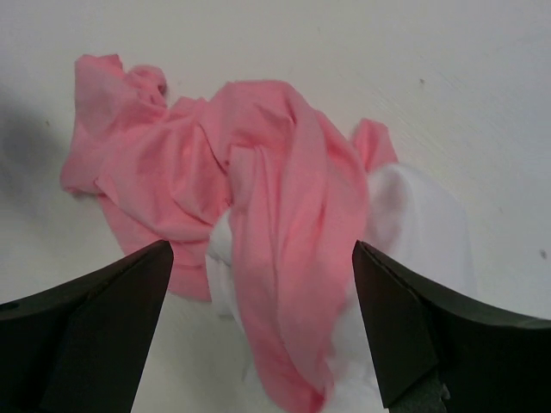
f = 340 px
Seen from the camera, of the surface at x=144, y=169 and the surface at x=58, y=120 the further one is the surface at x=58, y=120.
The surface at x=114, y=27 appears at a camera distance of 38.4 cm.
The z-distance from the camera to the surface at x=444, y=107 is 34.5 cm.
The depth of the surface at x=348, y=277 is 20.7 cm.
The surface at x=299, y=221 lies at a distance from the surface at x=114, y=27 of about 33.9 cm.
A straight line from the surface at x=348, y=277 to the surface at x=444, y=107 would be 24.0 cm long.
Measured point to point, the surface at x=419, y=317 and the surface at x=58, y=120 are 41.8 cm apart.
Of the surface at x=299, y=221 and the surface at x=419, y=317, the one nearer the lens is the surface at x=419, y=317.
